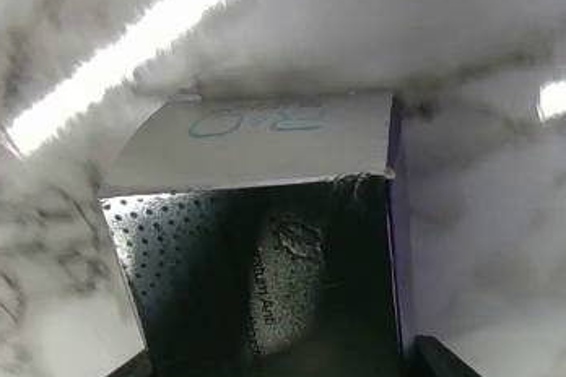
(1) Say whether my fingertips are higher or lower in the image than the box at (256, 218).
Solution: Lower
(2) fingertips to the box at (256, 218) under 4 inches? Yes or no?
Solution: Yes
